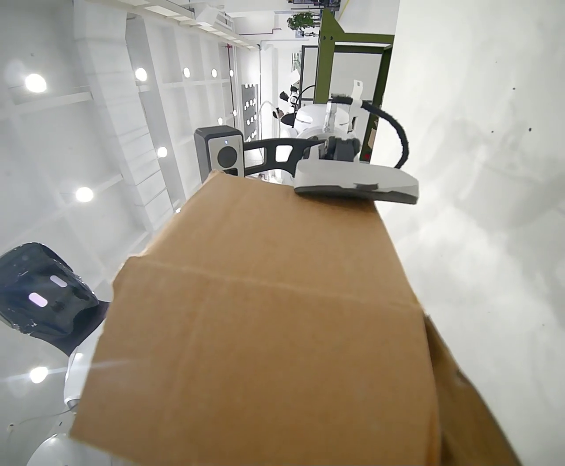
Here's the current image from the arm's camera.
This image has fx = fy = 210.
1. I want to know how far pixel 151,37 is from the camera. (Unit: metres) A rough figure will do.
It's 3.01 m away.
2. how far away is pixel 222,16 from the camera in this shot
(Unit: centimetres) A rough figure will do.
It's roughly 343 cm from the lens.
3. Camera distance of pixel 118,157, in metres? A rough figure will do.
Looks like 3.16 m.
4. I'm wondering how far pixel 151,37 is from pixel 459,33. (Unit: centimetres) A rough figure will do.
Estimated: 435 cm.
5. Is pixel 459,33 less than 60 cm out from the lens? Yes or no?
yes
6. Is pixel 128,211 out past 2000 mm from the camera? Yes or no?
yes
